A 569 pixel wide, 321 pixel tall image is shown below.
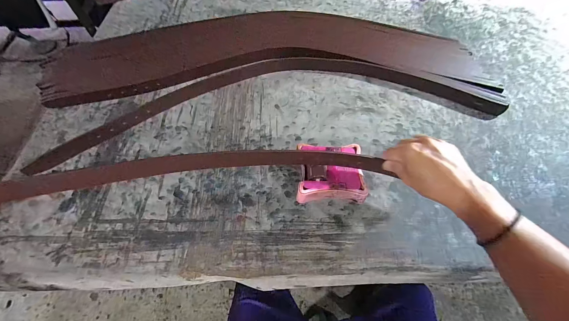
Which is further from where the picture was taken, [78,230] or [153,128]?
[153,128]

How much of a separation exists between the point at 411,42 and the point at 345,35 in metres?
0.174

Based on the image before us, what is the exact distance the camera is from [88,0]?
58.85 inches

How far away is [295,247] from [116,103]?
1.589ft

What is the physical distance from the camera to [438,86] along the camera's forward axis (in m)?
0.574

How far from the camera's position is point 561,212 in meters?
0.445

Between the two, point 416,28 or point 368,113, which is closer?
point 368,113

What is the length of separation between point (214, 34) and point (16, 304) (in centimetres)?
134.9

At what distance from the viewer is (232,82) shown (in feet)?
1.976

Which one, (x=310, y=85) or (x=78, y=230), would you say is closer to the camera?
(x=78, y=230)

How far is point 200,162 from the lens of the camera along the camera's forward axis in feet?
1.363

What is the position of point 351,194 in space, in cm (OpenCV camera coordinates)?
(11.3, 5.6, 43.0)

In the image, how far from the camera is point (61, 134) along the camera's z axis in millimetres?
511

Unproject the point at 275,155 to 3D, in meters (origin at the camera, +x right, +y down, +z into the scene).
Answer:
(-0.016, -0.009, 0.441)

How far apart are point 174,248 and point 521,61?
0.899 metres

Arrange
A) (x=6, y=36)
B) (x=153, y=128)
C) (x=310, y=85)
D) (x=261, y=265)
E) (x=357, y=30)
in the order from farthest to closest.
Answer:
1. (x=6, y=36)
2. (x=357, y=30)
3. (x=310, y=85)
4. (x=153, y=128)
5. (x=261, y=265)

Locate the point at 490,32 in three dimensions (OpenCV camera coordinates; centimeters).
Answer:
(56.7, -35.1, 70.7)

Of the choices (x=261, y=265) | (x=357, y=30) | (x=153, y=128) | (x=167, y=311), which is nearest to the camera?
(x=261, y=265)

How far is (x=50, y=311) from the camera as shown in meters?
1.043

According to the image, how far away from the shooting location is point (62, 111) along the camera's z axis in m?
0.540

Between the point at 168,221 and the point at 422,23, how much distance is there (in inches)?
32.23

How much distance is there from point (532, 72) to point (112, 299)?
5.249 feet

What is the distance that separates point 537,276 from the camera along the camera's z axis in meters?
0.258
